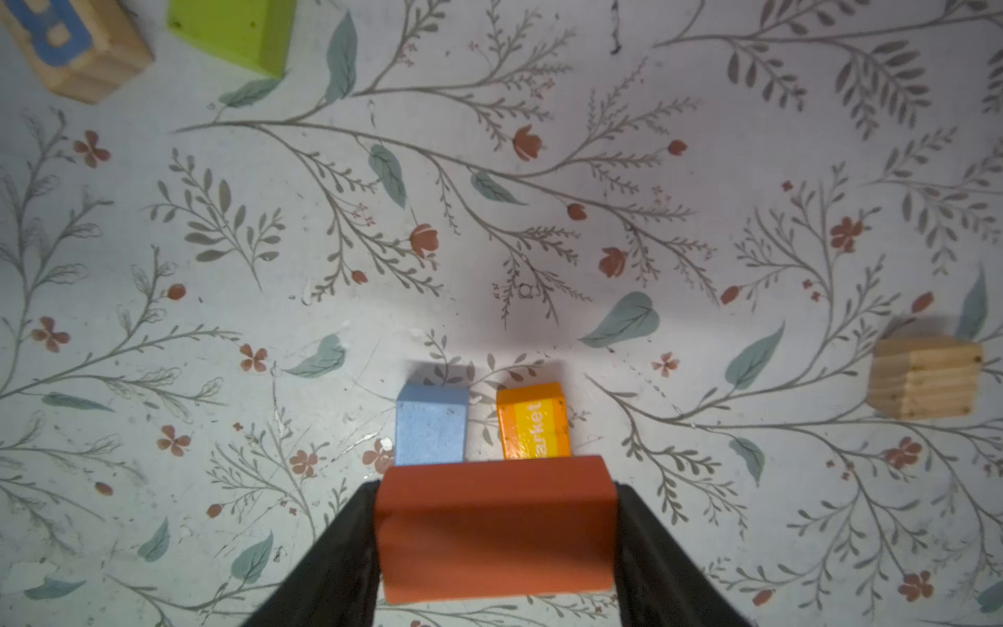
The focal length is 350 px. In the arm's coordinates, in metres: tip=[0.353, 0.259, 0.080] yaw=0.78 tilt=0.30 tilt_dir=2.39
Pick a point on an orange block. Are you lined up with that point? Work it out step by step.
Orange block: pixel (486, 527)
Spot straight below the gripper: (494, 505)
Gap right in the image ≈ -0.002 m
Gap up in the image ≈ 0.001 m
Image right, in the arm's axes = (cos(yaw), sin(yaw)) = (cos(0.78), sin(0.78)) = (0.711, 0.703)
Image up, in the arm's axes = (-sin(yaw), cos(yaw)) = (-0.703, 0.711)
Move = gap right · image right + gap up · image up = -0.002 · (0.711, 0.703) + 0.001 · (-0.703, 0.711) = (-0.002, -0.001) m
Goal = tip + move = (0.353, 0.259) + (-0.002, -0.001) = (0.351, 0.258) m
Length of the move = √((-0.002)² + (-0.001)²) = 0.002 m
Lined up (within 0.02 m)? 0.002 < 0.02, so yes
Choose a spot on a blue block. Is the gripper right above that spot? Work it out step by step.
Blue block: pixel (430, 406)
Spot straight below the gripper: (494, 505)
Gap right in the image ≈ -0.025 m
Gap up in the image ≈ 0.006 m
Image right, in the arm's axes = (cos(yaw), sin(yaw)) = (cos(0.78), sin(0.78)) = (0.711, 0.703)
Image up, in the arm's axes = (-sin(yaw), cos(yaw)) = (-0.703, 0.711)
Move = gap right · image right + gap up · image up = -0.025 · (0.711, 0.703) + 0.006 · (-0.703, 0.711) = (-0.022, -0.013) m
Goal = tip + move = (0.353, 0.259) + (-0.022, -0.013) = (0.331, 0.246) m
Length of the move = √((-0.022)² + (-0.013)²) = 0.026 m
Lined up (within 0.02 m)? 0.026 ≥ 0.02, so no
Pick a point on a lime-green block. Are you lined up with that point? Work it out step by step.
Lime-green block: pixel (242, 31)
Spot straight below the gripper: (494, 505)
Gap right in the image ≈ -0.083 m
Gap up in the image ≈ 0.130 m
Image right, in the arm's axes = (cos(yaw), sin(yaw)) = (cos(0.78), sin(0.78)) = (0.711, 0.703)
Image up, in the arm's axes = (-sin(yaw), cos(yaw)) = (-0.703, 0.711)
Move = gap right · image right + gap up · image up = -0.083 · (0.711, 0.703) + 0.130 · (-0.703, 0.711) = (-0.150, 0.034) m
Goal = tip + move = (0.353, 0.259) + (-0.150, 0.034) = (0.203, 0.293) m
Length of the move = √((-0.150)² + 0.034²) = 0.154 m
Lined up (within 0.02 m)? 0.154 ≥ 0.02, so no
